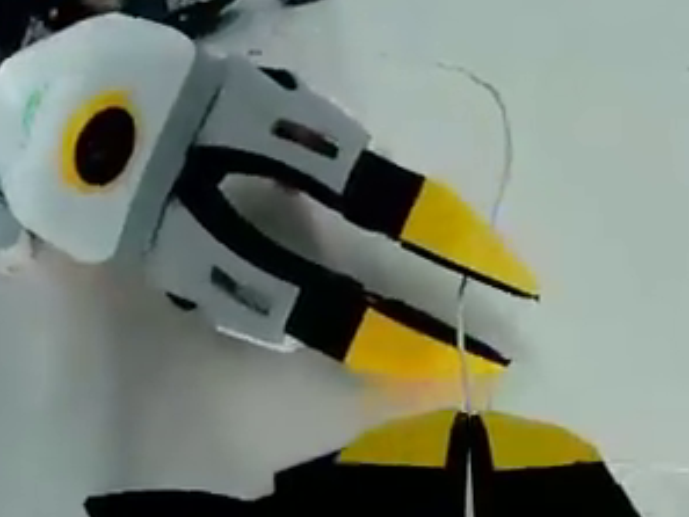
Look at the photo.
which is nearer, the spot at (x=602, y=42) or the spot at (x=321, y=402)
The spot at (x=321, y=402)
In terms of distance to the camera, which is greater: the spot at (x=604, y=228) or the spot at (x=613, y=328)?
The spot at (x=604, y=228)
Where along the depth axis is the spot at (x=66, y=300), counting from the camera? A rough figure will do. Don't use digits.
Ten inches
